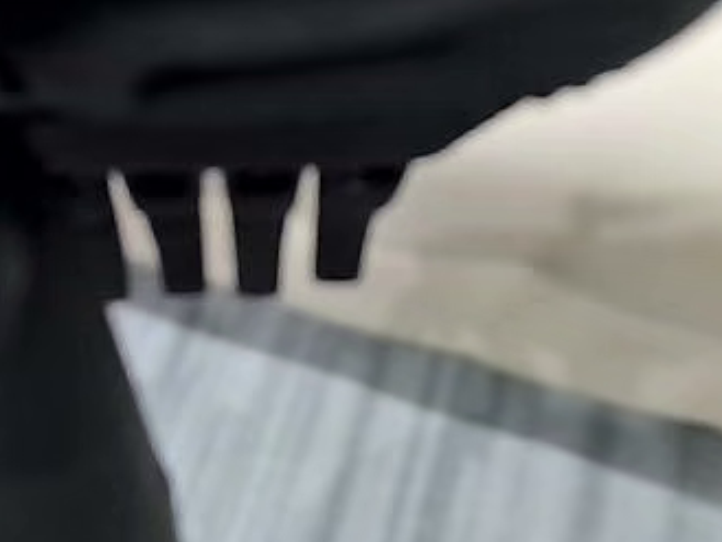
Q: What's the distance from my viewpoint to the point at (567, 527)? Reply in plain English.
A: Depth: 65.2 cm.
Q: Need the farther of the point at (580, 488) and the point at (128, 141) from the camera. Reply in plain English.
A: The point at (580, 488), by depth.
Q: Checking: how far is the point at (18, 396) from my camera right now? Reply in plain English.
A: That's 7.6 cm.
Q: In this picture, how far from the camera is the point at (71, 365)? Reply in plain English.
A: Depth: 8.3 cm.
